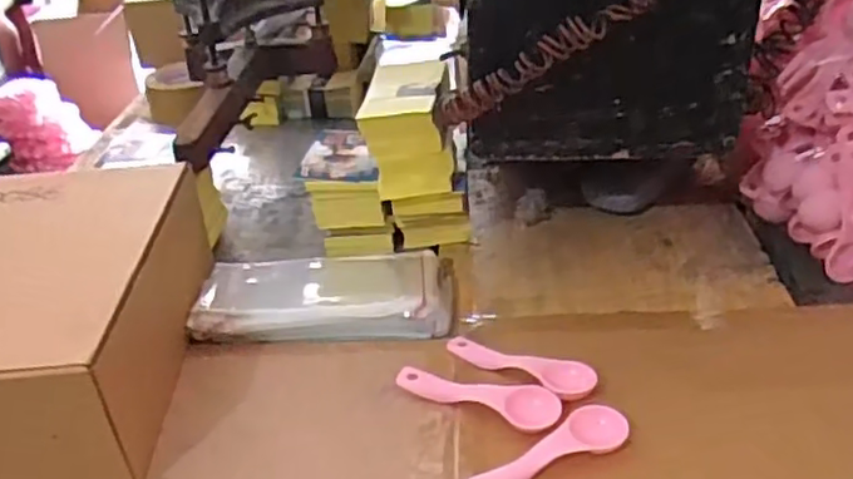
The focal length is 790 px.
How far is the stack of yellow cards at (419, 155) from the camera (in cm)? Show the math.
Edges: (412, 62), (434, 251)
Real span parallel to the image plane ≈ 16.1 cm
Apparent span = √((434 - 412)² + (251 - 62)²) = 190 px
Distance = focal length × real span / apparent span = 790 × 16.1 / 190 = 66.9 cm
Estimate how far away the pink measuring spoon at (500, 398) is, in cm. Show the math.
Edges: (395, 382), (562, 406)
Real span parallel to the image plane ≈ 11.2 cm
Apparent span = √((562 - 395)² + (406 - 382)²) = 169 px
Distance = focal length × real span / apparent span = 790 × 11.2 / 169 = 52.4 cm
